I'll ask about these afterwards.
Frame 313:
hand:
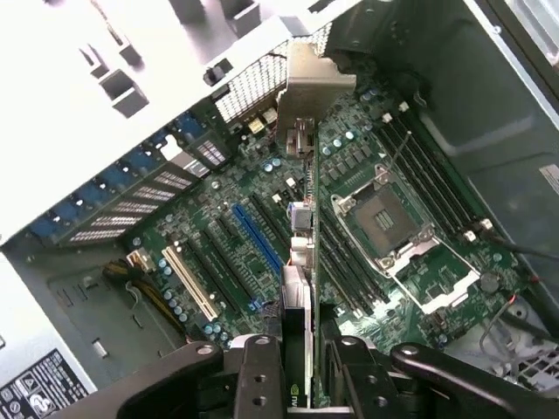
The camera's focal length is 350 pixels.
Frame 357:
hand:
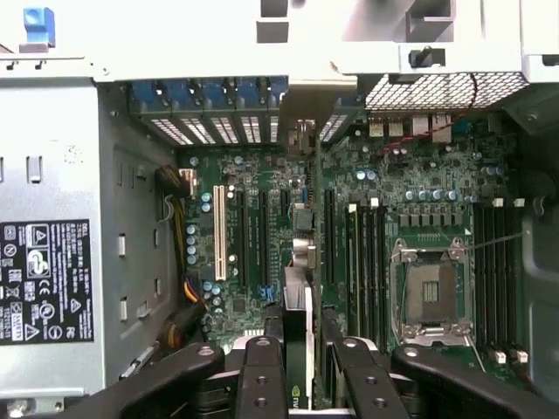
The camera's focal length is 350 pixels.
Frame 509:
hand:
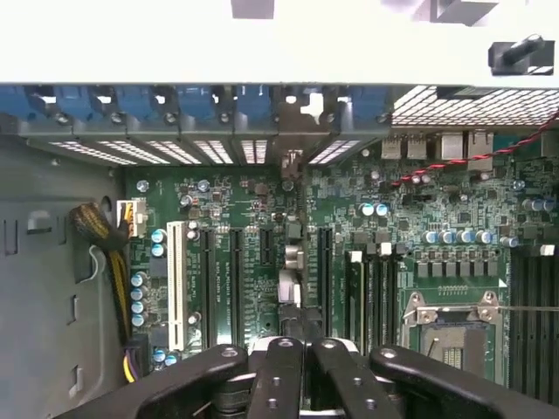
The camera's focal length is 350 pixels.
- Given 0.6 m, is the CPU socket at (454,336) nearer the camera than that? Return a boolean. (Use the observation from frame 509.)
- true
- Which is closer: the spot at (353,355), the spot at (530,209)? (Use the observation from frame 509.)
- Looks like the spot at (353,355).
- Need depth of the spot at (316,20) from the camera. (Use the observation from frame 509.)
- The depth is 0.091 m.
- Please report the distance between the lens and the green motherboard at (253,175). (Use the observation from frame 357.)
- 0.324 m, roughly.
